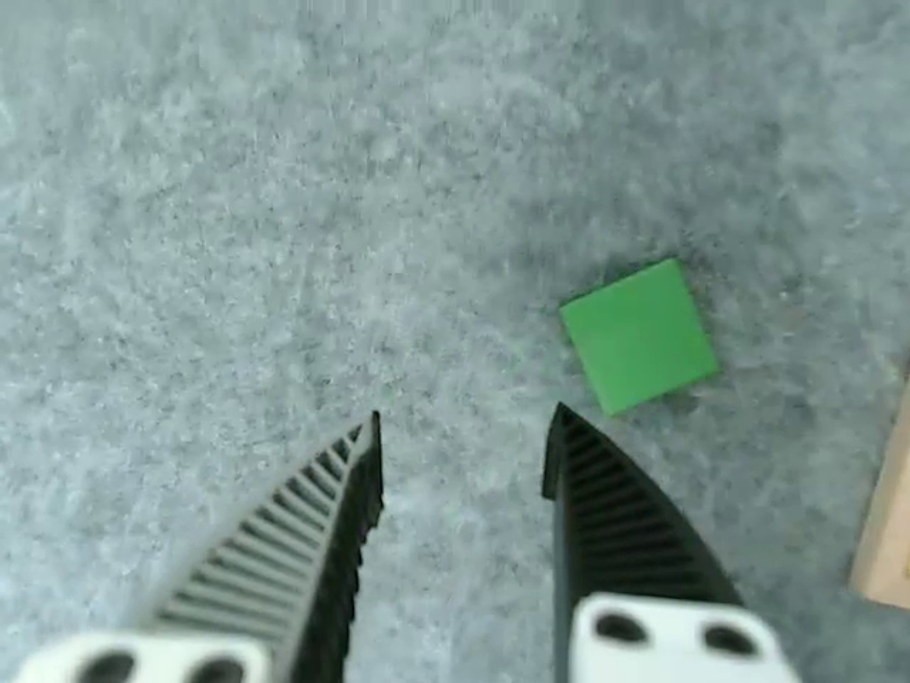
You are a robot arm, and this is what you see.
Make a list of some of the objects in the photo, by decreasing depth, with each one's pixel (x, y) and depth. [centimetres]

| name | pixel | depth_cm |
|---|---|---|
| light wooden block | [880, 571] | 19.0 |
| green cube | [640, 337] | 18.6 |

